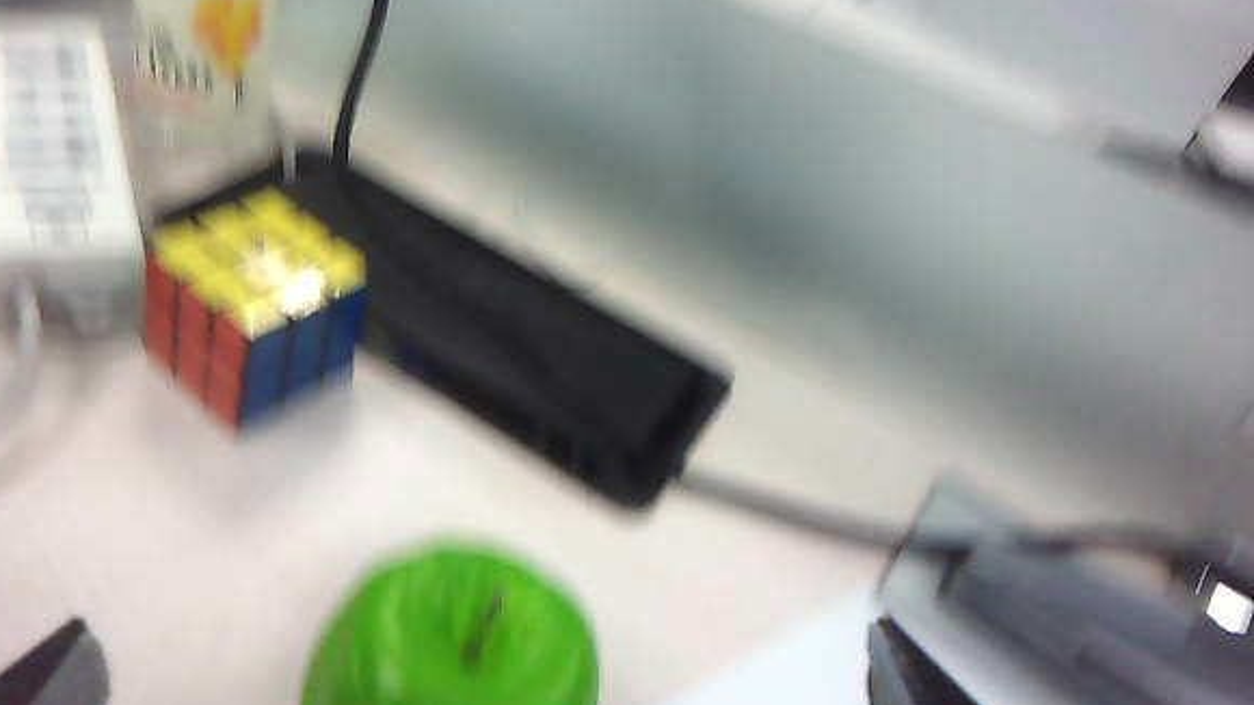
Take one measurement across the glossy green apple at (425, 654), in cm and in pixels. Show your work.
True size ≈ 7.5 cm
Opposite edges: (312, 654), (597, 654)
Size in pixels = 597 - 312 = 285 px
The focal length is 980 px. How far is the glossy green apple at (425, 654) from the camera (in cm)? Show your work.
Distance = focal length × true size / size in pixels = 980 × 7.5 / 285 = 25.8 cm
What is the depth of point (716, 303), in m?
0.506
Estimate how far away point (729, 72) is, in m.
0.451
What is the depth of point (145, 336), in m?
0.378
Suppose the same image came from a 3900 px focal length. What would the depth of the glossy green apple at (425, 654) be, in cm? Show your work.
Distance = focal length × true size / size in pixels = 3900 × 7.5 / 285 = 102.6 cm
